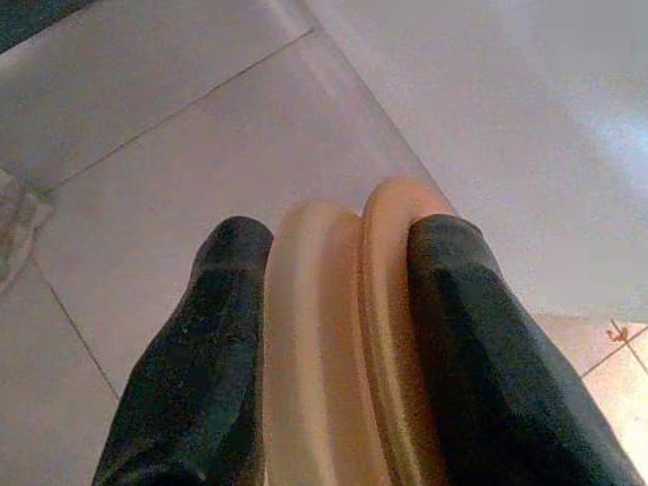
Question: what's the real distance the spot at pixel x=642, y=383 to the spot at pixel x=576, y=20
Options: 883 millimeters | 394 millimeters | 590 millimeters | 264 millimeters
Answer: 590 millimeters

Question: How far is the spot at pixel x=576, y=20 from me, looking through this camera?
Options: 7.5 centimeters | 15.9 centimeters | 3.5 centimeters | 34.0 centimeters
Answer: 34.0 centimeters

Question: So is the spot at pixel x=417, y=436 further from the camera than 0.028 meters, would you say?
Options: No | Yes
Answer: Yes

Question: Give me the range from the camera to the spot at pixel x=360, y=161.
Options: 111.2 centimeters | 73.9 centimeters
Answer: 73.9 centimeters

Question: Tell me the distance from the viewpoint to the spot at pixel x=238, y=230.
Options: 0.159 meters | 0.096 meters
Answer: 0.096 meters

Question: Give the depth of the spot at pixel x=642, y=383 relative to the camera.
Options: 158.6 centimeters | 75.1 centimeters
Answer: 75.1 centimeters

